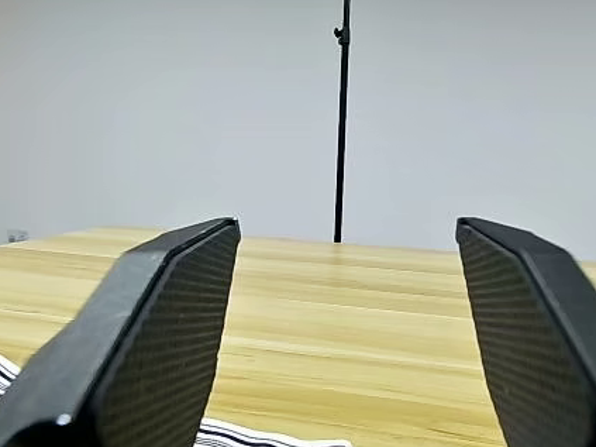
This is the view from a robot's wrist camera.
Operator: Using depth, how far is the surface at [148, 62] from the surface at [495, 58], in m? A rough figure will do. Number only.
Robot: 1.49
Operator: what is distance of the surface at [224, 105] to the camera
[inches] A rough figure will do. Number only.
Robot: 75
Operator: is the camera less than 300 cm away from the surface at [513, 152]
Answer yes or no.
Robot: yes
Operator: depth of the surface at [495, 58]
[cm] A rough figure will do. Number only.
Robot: 160
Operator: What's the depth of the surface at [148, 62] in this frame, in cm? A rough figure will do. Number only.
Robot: 197
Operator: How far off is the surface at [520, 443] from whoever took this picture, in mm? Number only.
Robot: 69
